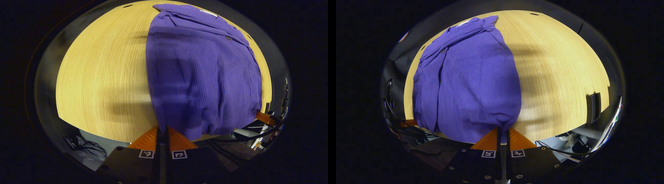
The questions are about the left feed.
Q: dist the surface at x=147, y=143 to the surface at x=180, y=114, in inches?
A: 3.4 inches
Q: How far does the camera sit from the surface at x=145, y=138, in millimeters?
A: 98 millimeters
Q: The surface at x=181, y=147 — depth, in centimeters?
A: 7.9 centimeters
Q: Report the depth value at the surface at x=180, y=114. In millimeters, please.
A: 153 millimeters
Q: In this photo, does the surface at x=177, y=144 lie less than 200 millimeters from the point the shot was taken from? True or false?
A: true
